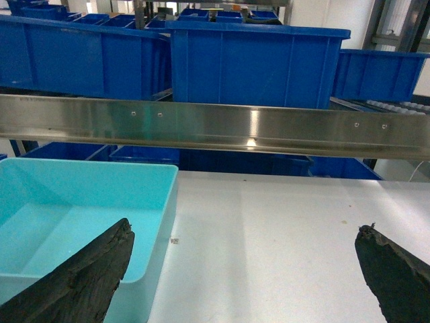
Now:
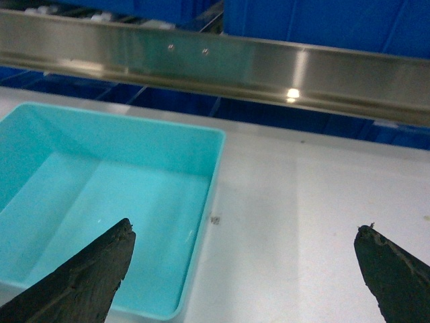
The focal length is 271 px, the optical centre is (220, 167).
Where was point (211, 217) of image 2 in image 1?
[171, 238]
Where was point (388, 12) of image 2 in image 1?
[281, 81]
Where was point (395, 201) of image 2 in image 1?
[320, 214]
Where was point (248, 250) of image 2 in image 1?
[204, 259]
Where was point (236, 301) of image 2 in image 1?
[195, 298]
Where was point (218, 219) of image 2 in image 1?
[177, 239]
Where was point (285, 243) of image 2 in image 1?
[234, 251]
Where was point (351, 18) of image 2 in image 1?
[259, 86]
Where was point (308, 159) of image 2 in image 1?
[250, 192]
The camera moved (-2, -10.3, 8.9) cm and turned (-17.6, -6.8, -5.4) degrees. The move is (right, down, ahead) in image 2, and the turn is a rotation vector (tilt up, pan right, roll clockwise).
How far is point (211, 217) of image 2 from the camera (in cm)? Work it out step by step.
In image 1: (171, 238)
Lens distortion: small
Without the rotation = (171, 238) rotated by (17.6, 6.8, 5.4) degrees = (202, 150)
Disparity in y = 150 − 217 = -67 px
Pixels from centre = 150 − 167 = -17 px
Depth = (focal length × move down − pixels from centre × move ahead) / disparity = (271 × (-10.3) − (-17) × 8.9) / (-67) = (-2791.3 − (-151.3)) / (-67) = -2640 / (-67) = 39.4 cm
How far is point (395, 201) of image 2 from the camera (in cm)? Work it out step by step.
In image 1: (320, 214)
Lens distortion: small
Without the rotation = (320, 214) rotated by (17.6, 6.8, 5.4) degrees = (356, 142)
Disparity in y = 142 − 201 = -59 px
Pixels from centre = 142 − 167 = -25 px
Depth = (focal length × move down − pixels from centre × move ahead) / disparity = (271 × (-10.3) − (-25) × 8.9) / (-59) = (-2791.3 − (-222.5)) / (-59) = -2568.8 / (-59) = 43.5 cm
